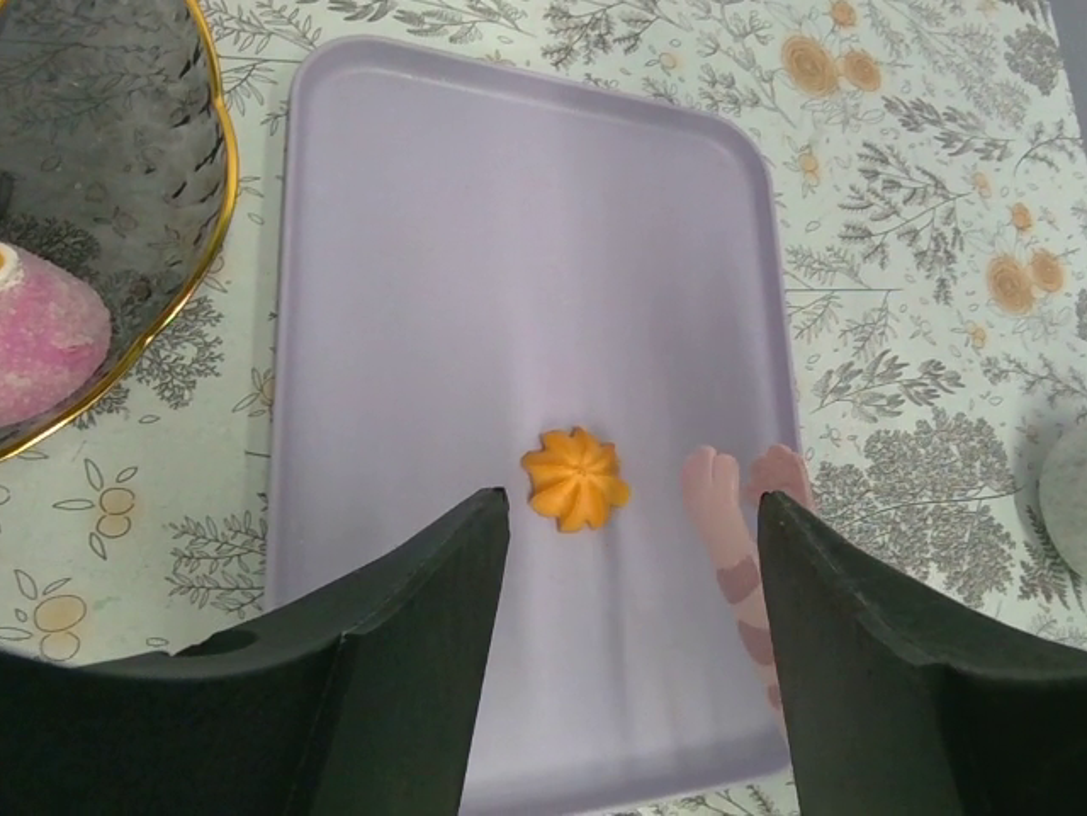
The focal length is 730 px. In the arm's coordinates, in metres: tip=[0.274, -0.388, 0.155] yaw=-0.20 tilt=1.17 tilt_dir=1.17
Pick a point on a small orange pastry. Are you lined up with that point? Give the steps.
Small orange pastry: at (580, 488)
Spot straight below the gripper: (473, 552)
Offset right in the picture ≈ 0.040 m
Offset up in the picture ≈ 0.025 m
Picture right, in the arm's axes = (cos(yaw), sin(yaw)) = (cos(-0.20), sin(-0.20)) = (0.980, -0.199)
Picture up, in the arm's axes = (-sin(yaw), cos(yaw)) = (0.199, 0.980)
Move = offset right × picture right + offset up × picture up = 0.040 × (0.980, -0.199) + 0.025 × (0.199, 0.980) = (0.044, 0.017) m
Target = tip + move = (0.274, -0.388) + (0.044, 0.017) = (0.318, -0.371) m
Distance to move = √(0.044² + 0.017²) = 0.047 m
Lined up (within 0.02 m)? 0.047 ≥ 0.02, so no
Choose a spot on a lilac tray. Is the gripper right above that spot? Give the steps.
Lilac tray: at (534, 267)
Spot straight below the gripper: (473, 552)
Offset right in the picture ≈ 0.018 m
Offset up in the picture ≈ 0.122 m
Picture right, in the arm's axes = (cos(yaw), sin(yaw)) = (cos(-0.20), sin(-0.20)) = (0.980, -0.199)
Picture up, in the arm's axes = (-sin(yaw), cos(yaw)) = (0.199, 0.980)
Move = offset right × picture right + offset up × picture up = 0.018 × (0.980, -0.199) + 0.122 × (0.199, 0.980) = (0.042, 0.116) m
Target = tip + move = (0.274, -0.388) + (0.042, 0.116) = (0.316, -0.272) m
Distance to move = √(0.042² + 0.116²) = 0.123 m
Lined up (within 0.02 m)? 0.123 ≥ 0.02, so no
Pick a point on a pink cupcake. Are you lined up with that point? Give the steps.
Pink cupcake: at (14, 318)
Spot straight below the gripper: (473, 552)
Offset right in the picture ≈ -0.141 m
Offset up in the picture ≈ 0.057 m
Picture right, in the arm's axes = (cos(yaw), sin(yaw)) = (cos(-0.20), sin(-0.20)) = (0.980, -0.199)
Picture up, in the arm's axes = (-sin(yaw), cos(yaw)) = (0.199, 0.980)
Move = offset right × picture right + offset up × picture up = -0.141 × (0.980, -0.199) + 0.057 × (0.199, 0.980) = (-0.127, 0.084) m
Target = tip + move = (0.274, -0.388) + (-0.127, 0.084) = (0.147, -0.304) m
Distance to move = √((-0.127)² + 0.084²) = 0.152 m
Lined up (within 0.02 m)? 0.152 ≥ 0.02, so no
